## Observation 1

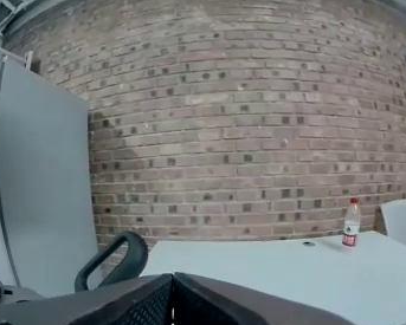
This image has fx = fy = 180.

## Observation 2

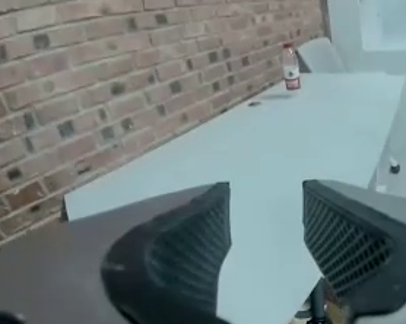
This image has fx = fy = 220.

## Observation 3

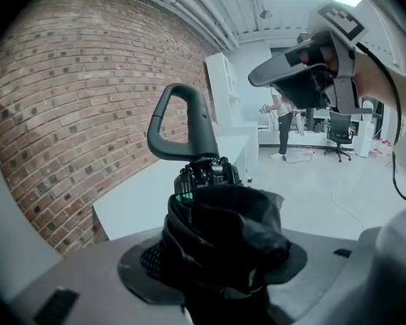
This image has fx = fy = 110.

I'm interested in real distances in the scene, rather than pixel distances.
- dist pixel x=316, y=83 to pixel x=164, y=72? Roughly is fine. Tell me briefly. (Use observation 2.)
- The distance is about 71 centimeters.
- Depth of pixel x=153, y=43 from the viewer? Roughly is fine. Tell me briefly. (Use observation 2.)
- Approximately 65 centimeters.
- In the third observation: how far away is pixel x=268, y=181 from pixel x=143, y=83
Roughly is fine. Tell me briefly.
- Estimated: 184 centimeters.
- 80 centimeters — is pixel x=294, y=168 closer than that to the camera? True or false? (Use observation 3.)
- False
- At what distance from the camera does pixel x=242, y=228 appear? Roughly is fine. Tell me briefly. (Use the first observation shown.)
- It's 85 centimeters away.
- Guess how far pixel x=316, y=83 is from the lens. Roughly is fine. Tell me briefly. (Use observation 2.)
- Around 92 centimeters.
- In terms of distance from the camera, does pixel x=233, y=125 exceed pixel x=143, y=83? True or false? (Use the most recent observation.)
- True
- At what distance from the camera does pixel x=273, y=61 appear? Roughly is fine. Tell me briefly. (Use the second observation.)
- About 103 centimeters.
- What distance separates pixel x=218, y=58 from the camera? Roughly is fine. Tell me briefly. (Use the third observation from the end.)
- Pixel x=218, y=58 sits about 88 centimeters away.
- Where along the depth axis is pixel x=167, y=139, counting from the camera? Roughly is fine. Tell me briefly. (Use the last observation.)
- It's 97 centimeters away.
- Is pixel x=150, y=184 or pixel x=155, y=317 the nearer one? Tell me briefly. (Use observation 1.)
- Pixel x=155, y=317 is nearer the lens.
